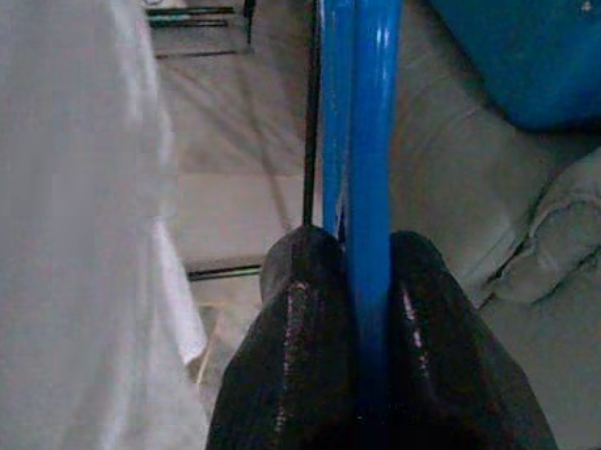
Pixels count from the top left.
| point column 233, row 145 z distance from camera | 106.1 cm. |
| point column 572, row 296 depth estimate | 48.8 cm. |
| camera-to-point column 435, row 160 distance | 62.6 cm. |
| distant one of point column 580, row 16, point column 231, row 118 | Point column 231, row 118. |
